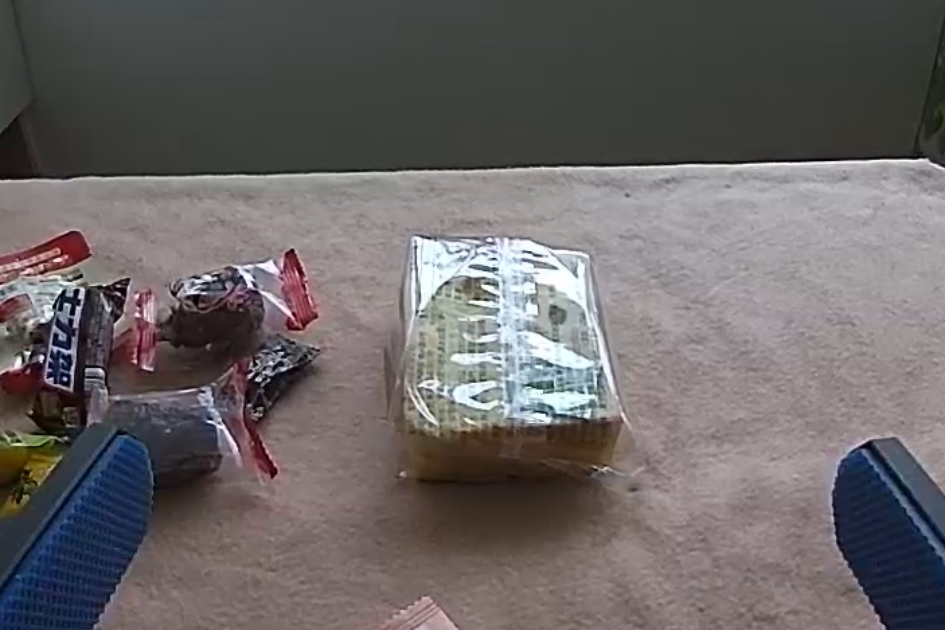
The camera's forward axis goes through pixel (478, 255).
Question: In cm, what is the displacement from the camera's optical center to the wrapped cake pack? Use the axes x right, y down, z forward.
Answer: (0.9, 5.7, 30.1)

